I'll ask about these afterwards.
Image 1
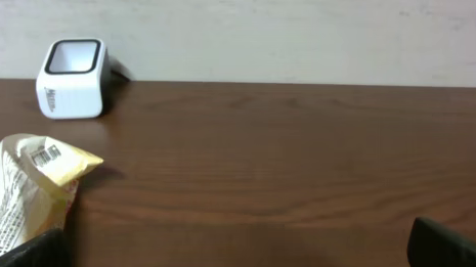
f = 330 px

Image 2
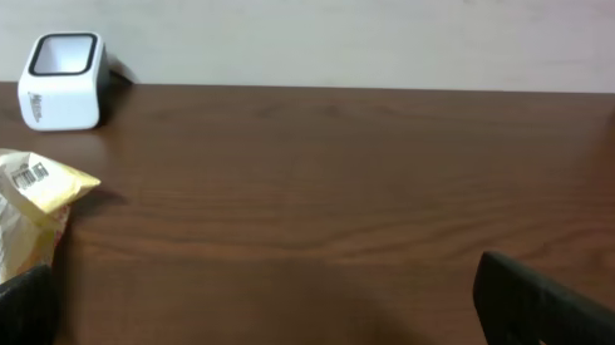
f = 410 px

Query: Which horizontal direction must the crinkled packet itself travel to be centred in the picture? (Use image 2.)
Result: right
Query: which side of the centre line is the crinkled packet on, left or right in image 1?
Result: left
